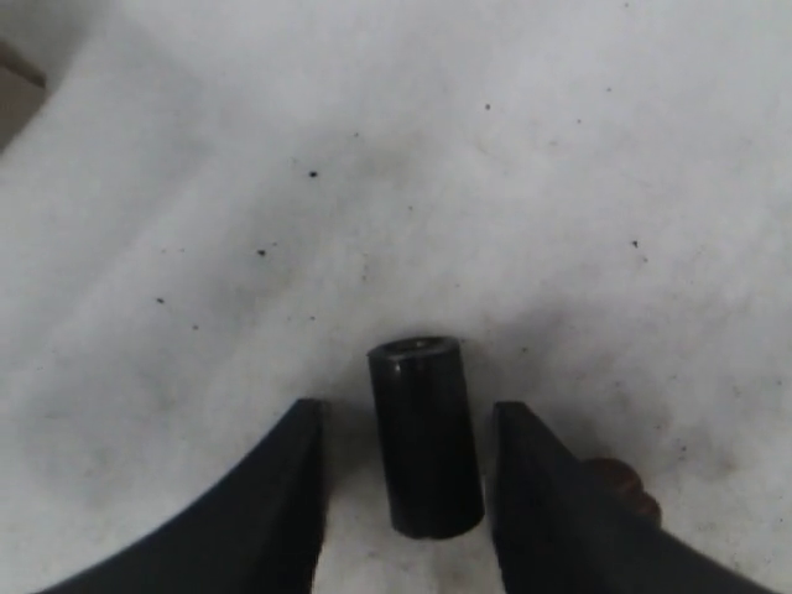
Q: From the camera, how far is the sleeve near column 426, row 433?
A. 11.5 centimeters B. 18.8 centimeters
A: A
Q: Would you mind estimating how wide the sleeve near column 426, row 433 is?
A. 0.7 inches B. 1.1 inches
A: A
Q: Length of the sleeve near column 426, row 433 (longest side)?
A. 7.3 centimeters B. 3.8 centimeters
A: B
